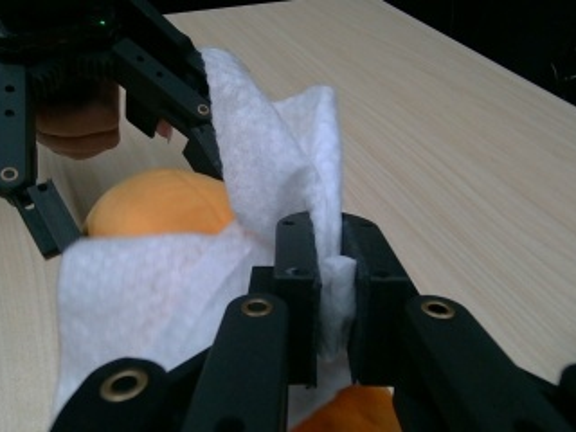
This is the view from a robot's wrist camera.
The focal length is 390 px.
Seen from the camera, of the soft embossed white wipe at pixel column 173, row 278 and the spot at pixel column 35, row 202 the further one is the spot at pixel column 35, row 202.
From the camera's viewpoint, the farther of the spot at pixel column 528, row 335 and the spot at pixel column 17, row 402 is the spot at pixel column 528, row 335.
From where the picture was taken, the spot at pixel column 323, row 229 is about 0.098m away.
The distance between the lens and the spot at pixel column 495, row 195 is 0.323m.
The soft embossed white wipe at pixel column 173, row 278 lies at a distance from the spot at pixel column 35, row 202 of about 0.065m.
From the camera's viewpoint, the farther of the spot at pixel column 555, row 121 and the spot at pixel column 47, row 328 is the spot at pixel column 555, row 121.
From the spot at pixel column 528, row 335 to the spot at pixel column 47, row 328 it is 0.272m.
